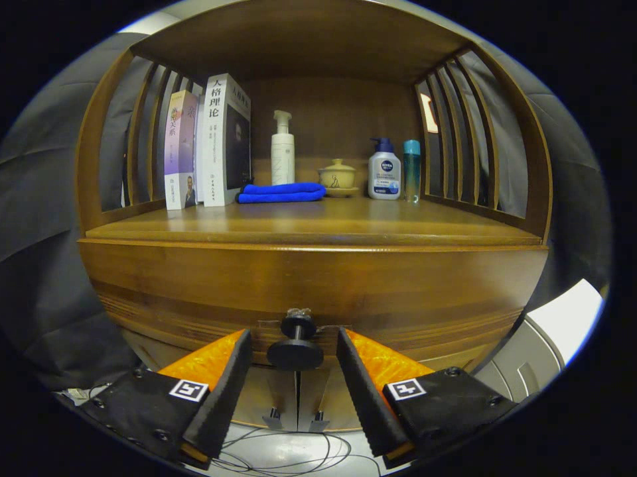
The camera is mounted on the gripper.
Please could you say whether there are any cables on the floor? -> Yes, there are.
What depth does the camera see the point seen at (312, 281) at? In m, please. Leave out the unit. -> 0.143
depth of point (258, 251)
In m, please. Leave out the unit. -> 0.137
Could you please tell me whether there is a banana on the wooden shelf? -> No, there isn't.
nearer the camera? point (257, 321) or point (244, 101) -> point (257, 321)
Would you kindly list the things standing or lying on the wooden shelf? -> Books, a white pump bottle, a blue cloth, a lidded cup, a bottle with a dark blue pump, and a teal-capped container.
